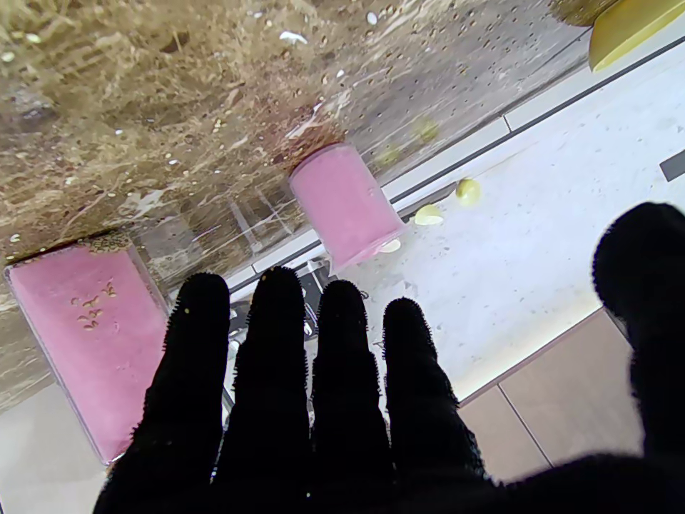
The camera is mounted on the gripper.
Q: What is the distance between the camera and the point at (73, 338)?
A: 7.4 inches
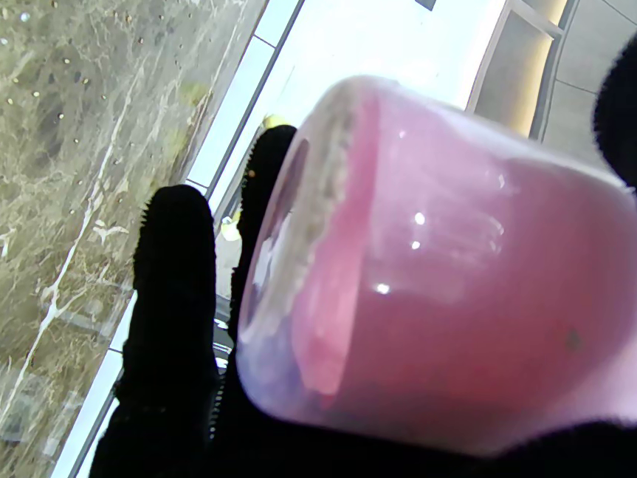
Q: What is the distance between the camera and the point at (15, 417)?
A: 13.1 inches
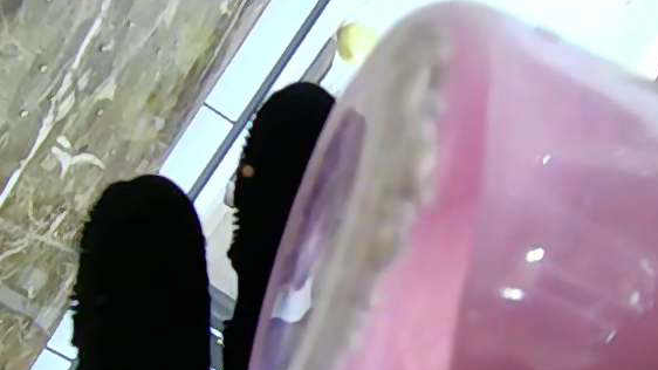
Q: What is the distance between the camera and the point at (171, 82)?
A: 17.2 inches
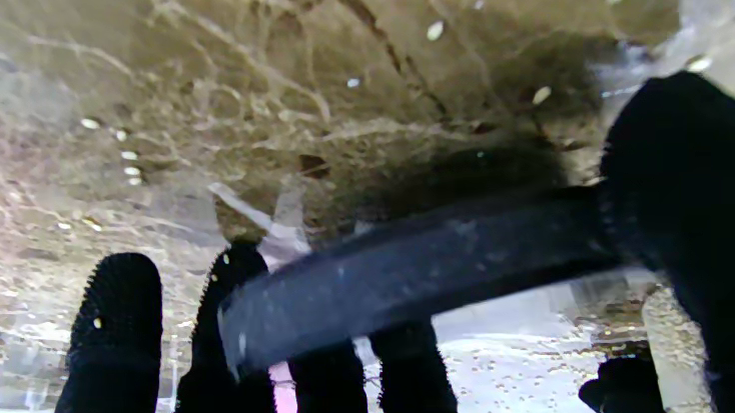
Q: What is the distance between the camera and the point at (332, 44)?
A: 3.5 inches
